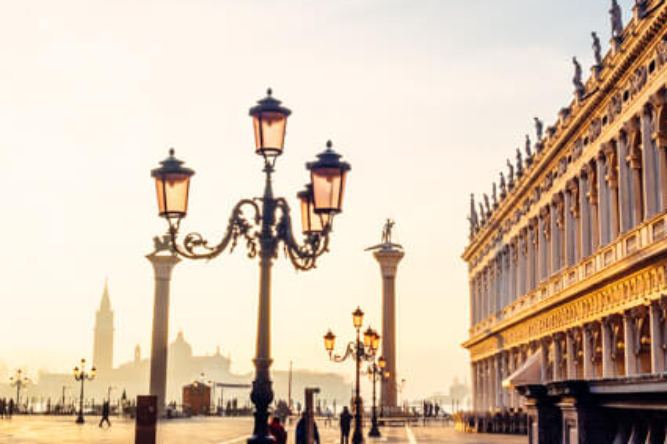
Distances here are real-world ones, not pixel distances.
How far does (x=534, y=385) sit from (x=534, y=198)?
3827 centimetres

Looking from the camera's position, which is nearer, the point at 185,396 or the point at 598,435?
the point at 598,435

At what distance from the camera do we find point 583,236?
34.4 metres

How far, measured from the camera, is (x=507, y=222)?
52.0 m

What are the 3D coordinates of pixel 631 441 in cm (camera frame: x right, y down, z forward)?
(172, 127, 511)

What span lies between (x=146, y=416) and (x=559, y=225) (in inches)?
1017

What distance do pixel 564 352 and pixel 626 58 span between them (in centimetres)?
1404

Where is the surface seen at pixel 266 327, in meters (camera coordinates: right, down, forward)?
(-0.67, 1.05, 9.04)

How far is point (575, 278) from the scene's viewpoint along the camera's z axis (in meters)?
34.6

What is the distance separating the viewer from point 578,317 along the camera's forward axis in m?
34.0

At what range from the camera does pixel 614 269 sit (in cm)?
2811

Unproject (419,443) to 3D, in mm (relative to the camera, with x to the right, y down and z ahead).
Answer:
(3453, 8824, 35834)

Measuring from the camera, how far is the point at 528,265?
45769 mm

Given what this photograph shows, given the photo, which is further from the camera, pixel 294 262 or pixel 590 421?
pixel 294 262

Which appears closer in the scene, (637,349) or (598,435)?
(598,435)

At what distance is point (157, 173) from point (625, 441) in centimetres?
609

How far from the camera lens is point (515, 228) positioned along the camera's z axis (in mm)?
49269

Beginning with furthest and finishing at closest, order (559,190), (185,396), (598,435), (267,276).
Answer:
(185,396), (559,190), (267,276), (598,435)

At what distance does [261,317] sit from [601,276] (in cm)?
2283

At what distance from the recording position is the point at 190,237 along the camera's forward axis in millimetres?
10246

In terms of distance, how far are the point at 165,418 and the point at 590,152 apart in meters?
39.7

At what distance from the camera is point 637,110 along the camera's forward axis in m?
27.4

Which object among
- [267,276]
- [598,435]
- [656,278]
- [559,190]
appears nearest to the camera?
[598,435]
